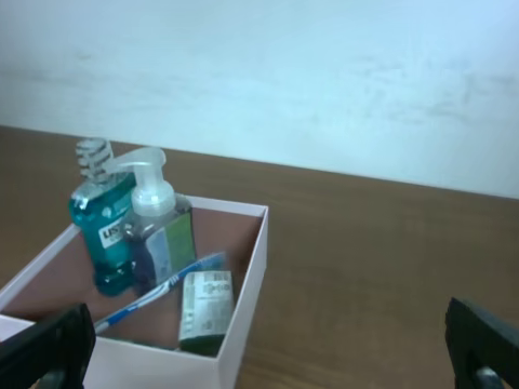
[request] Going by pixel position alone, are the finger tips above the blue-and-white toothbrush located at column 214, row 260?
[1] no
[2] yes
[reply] [1]
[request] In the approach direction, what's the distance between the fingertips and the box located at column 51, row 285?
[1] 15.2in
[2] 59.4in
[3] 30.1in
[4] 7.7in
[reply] [4]
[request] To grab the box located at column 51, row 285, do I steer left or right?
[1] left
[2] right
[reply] [1]
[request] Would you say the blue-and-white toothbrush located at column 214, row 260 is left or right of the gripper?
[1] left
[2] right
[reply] [1]
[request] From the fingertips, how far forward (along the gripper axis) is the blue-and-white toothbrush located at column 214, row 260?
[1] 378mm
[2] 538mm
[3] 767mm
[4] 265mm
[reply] [4]
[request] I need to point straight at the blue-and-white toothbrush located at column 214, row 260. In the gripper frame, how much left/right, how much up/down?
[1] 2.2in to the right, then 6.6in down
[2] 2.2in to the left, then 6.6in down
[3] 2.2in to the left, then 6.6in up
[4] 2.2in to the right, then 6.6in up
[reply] [2]
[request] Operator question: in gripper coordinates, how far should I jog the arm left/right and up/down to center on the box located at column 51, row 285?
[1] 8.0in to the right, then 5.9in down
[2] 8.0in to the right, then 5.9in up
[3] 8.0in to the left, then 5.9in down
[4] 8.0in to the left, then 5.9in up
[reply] [3]
